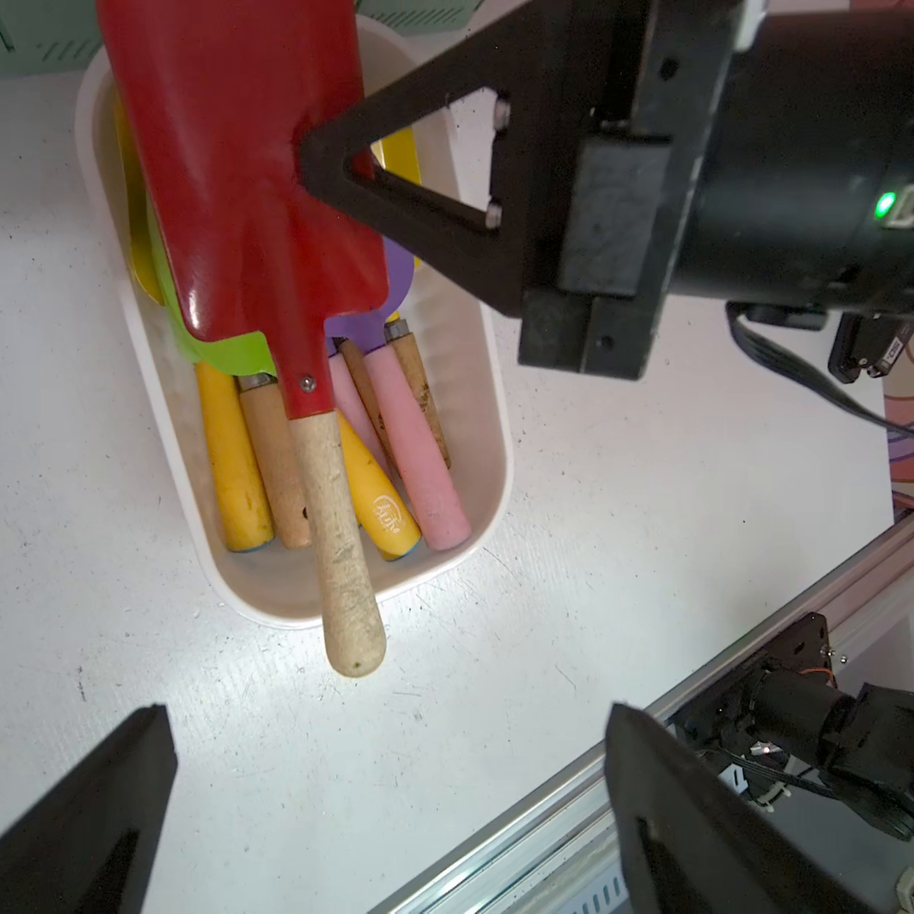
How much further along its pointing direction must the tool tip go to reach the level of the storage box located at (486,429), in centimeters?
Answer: I'd say 19.0 centimeters.
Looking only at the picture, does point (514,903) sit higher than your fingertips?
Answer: No.
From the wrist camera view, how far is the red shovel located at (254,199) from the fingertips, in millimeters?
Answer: 142 millimeters.
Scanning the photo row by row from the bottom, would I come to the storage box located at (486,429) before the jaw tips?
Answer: No.
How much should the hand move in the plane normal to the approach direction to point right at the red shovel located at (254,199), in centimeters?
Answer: You'd move 4.0 centimeters left and 8.1 centimeters up.
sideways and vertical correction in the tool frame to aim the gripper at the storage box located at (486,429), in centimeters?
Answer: Go 5.5 centimeters right and 2.8 centimeters down.
